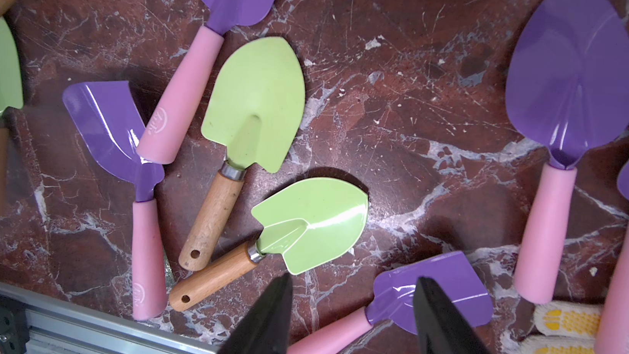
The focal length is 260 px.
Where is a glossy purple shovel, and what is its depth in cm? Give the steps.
Position in the image: (100, 104)
Opposite edges: (96, 82), (166, 300)
Size in the image = sqrt((166 - 96)**2 + (300 - 82)**2) = 229 px
Physical size ~ 19.3 cm
Distance = focal length * physical size / size in the image = 260 * 19.3 / 229 = 21.9 cm
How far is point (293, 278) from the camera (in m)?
0.25
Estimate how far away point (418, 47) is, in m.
0.19
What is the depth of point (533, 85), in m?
0.17
